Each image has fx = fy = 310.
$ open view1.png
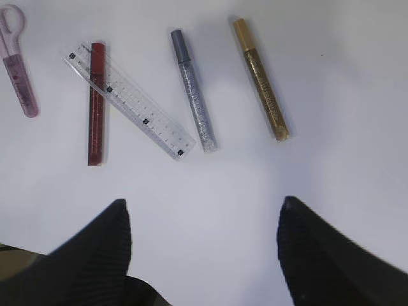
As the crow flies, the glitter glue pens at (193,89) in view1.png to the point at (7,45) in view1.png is 0.211m.
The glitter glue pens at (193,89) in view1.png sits 0.322m from the camera.
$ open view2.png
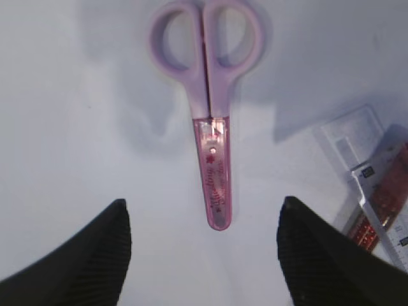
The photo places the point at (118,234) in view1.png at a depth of 0.103m.
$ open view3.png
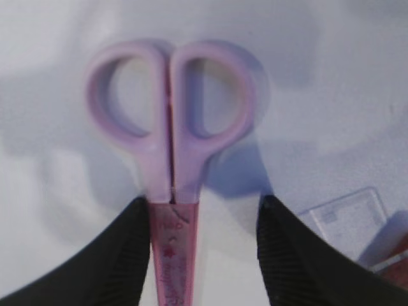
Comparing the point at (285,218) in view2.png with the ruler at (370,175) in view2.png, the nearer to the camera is the point at (285,218) in view2.png.
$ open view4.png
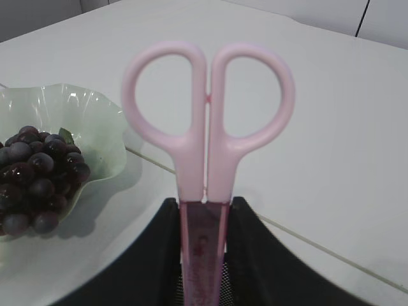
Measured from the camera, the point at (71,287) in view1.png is 0.070m away.
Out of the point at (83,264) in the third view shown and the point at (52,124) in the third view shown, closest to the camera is the point at (83,264) in the third view shown.
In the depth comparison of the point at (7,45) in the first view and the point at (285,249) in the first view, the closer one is the point at (285,249) in the first view.
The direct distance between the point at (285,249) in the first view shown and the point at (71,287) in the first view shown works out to 0.071m.
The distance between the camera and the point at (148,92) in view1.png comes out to 0.337m.
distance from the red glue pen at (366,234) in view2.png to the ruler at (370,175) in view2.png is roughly 0.039m
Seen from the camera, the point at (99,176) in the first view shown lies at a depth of 0.351m.
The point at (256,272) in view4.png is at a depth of 0.071m.
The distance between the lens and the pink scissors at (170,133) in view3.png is 0.105m.
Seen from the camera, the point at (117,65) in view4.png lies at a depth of 0.576m.
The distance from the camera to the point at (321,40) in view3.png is 0.095m.
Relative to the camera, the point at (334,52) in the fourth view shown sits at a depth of 0.640m.
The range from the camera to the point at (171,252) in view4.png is 0.093m.
